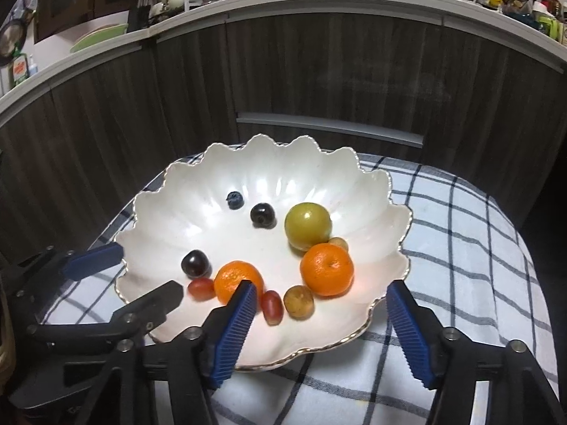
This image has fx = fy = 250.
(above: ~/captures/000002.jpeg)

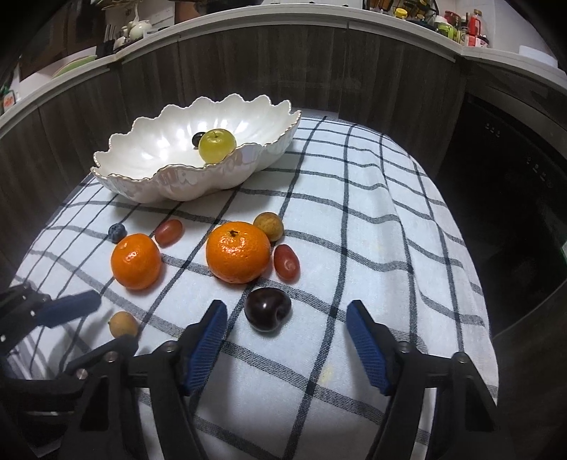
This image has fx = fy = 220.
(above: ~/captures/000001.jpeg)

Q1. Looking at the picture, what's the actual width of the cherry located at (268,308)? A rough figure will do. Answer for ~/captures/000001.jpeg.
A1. 3 cm

